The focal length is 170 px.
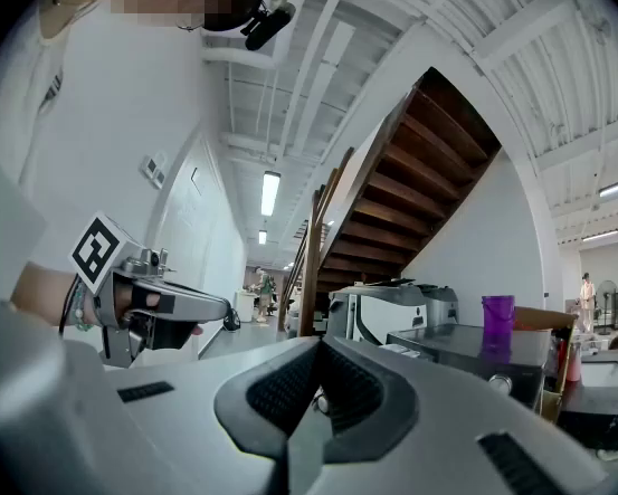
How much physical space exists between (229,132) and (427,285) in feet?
8.315

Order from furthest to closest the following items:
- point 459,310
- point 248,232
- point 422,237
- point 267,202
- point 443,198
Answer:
point 248,232, point 267,202, point 422,237, point 443,198, point 459,310

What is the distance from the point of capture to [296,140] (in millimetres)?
1464

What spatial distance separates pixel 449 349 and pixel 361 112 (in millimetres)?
1585

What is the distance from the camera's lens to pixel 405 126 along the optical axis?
101.7 centimetres

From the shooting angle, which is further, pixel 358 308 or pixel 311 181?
pixel 311 181

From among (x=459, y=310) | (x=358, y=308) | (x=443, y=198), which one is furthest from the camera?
(x=443, y=198)

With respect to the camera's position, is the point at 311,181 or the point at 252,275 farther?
the point at 252,275

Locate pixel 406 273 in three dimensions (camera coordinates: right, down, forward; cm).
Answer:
(135.4, 35.5, 210.1)

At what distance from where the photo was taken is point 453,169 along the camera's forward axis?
125.3 centimetres

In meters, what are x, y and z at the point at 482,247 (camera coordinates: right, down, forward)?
(1.735, -0.018, 1.196)

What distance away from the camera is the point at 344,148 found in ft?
4.909

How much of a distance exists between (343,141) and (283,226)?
2690 mm

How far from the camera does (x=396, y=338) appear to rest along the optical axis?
1.946 ft

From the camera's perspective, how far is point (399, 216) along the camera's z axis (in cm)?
166.5

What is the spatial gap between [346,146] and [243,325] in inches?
157.08

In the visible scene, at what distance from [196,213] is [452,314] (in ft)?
8.456

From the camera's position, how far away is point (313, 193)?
2.299 meters

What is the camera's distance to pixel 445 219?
1.620m

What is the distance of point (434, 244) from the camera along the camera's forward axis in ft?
5.750

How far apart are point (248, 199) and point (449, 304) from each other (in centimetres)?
328.4

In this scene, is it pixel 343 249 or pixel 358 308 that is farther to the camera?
pixel 343 249

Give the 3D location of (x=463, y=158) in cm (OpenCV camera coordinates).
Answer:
(156.9, -95.9, 121.9)
